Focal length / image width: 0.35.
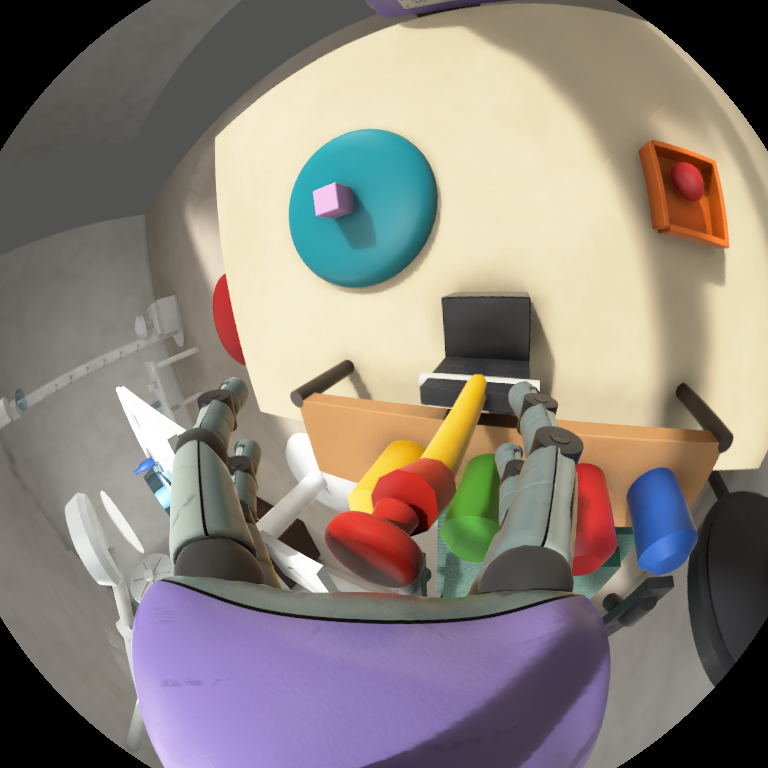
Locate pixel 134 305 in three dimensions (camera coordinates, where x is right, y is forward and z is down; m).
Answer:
(-3.381, 2.449, -1.064)

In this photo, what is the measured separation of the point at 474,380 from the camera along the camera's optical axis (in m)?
0.205

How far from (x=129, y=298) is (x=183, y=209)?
1.665 metres

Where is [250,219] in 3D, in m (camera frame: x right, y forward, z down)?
(-0.251, 0.400, -0.309)

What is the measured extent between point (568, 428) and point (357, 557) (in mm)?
214

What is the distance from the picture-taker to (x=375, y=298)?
1.176ft

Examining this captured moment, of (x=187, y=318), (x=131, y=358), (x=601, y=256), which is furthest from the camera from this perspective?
(x=131, y=358)

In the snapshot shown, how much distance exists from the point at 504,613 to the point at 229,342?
1338 millimetres

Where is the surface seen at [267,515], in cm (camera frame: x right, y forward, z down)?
(-82.4, 163.7, 93.0)

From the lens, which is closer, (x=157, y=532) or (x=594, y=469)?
(x=594, y=469)

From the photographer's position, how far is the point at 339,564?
3.005 metres

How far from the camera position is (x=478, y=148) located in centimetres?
21.4

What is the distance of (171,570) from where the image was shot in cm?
216.2

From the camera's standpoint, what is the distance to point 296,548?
107.18 inches

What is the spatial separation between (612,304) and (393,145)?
31.6 centimetres

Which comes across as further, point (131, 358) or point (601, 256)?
point (131, 358)

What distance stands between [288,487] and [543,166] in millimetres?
2997

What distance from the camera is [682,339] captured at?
178 millimetres

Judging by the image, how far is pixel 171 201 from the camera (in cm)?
181.4

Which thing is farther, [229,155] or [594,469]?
[229,155]

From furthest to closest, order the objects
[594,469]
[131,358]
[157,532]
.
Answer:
1. [157,532]
2. [131,358]
3. [594,469]

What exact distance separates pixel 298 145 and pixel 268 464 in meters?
2.828

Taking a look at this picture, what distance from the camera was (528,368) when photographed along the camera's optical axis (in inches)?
8.82
